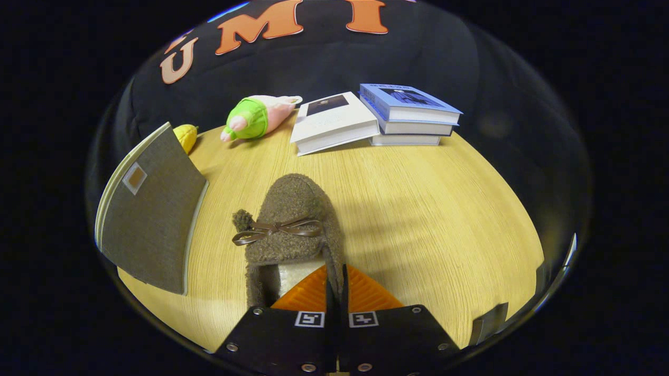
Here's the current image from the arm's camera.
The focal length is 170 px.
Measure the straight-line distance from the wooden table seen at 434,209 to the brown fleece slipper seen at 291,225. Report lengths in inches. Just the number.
7.0
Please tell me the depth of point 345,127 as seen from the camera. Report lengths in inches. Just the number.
11.1
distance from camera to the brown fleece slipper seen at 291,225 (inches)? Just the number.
5.2
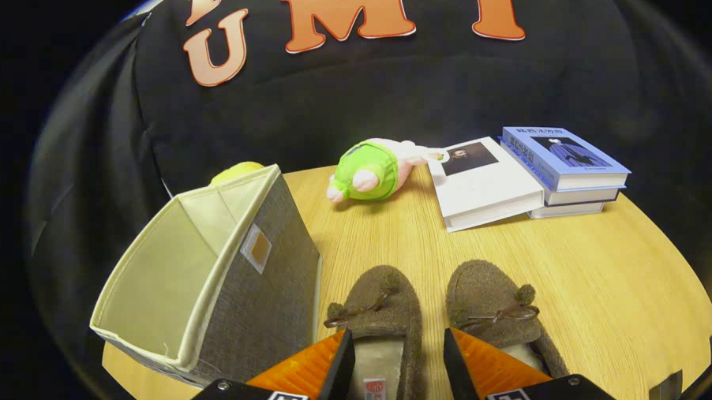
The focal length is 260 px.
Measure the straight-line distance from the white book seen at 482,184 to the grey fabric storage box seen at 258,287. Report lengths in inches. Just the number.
14.0
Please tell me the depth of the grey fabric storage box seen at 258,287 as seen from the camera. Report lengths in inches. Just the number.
7.1
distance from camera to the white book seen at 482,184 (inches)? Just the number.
14.8
